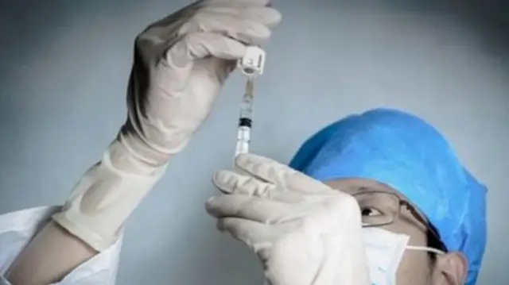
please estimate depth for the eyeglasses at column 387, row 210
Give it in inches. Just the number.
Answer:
56.2
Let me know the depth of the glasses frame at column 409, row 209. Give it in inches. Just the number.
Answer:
56.8
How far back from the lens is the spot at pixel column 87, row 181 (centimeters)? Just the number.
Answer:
139.9
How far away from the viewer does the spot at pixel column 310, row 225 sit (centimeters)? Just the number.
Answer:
123.0
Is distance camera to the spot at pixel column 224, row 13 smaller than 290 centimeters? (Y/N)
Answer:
Y
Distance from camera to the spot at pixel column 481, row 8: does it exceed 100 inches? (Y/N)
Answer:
N
